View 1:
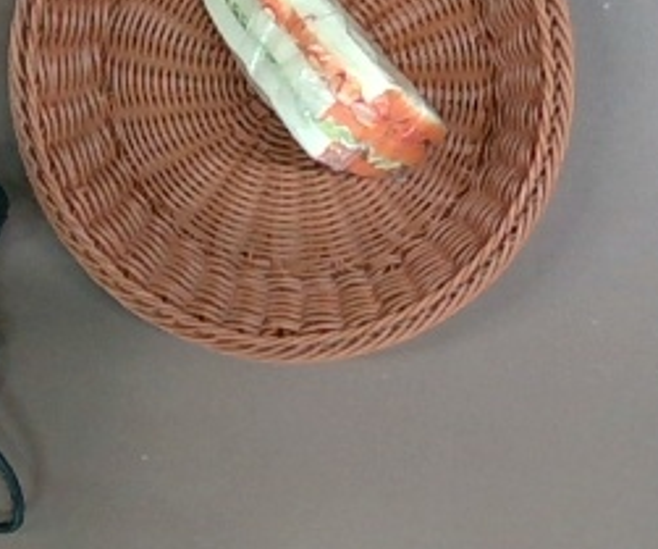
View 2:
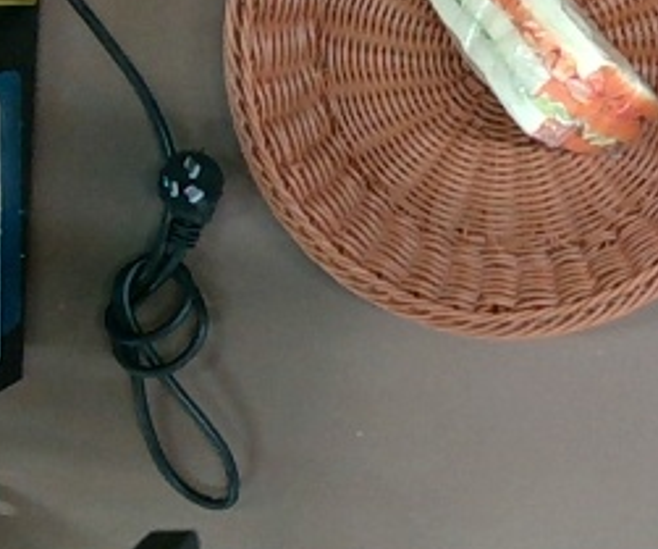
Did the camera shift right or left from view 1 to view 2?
left
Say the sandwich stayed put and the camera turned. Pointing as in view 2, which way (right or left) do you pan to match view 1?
right
